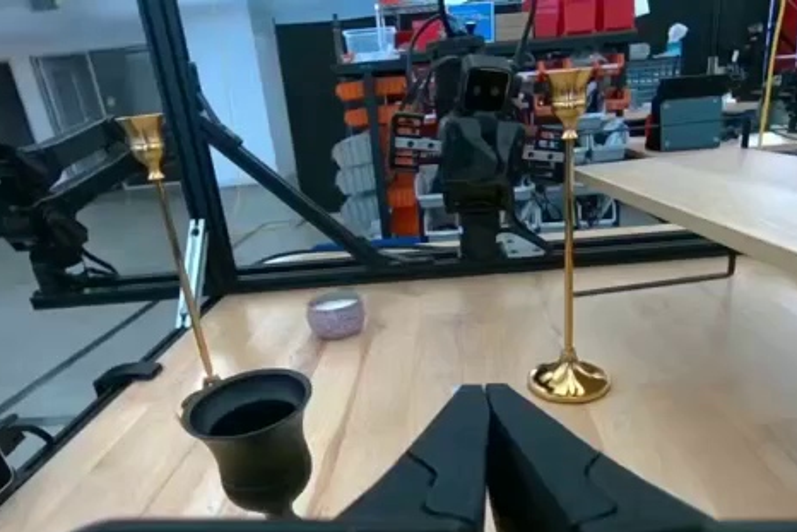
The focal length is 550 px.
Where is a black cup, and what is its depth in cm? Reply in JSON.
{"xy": [245, 413], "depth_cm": 14.6}
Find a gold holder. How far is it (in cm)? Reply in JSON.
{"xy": [568, 382], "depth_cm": 44.5}
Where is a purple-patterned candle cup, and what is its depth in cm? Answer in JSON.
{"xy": [336, 308], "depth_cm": 58.2}
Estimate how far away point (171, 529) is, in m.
0.04
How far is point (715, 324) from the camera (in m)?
0.54
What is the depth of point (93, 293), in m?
0.77
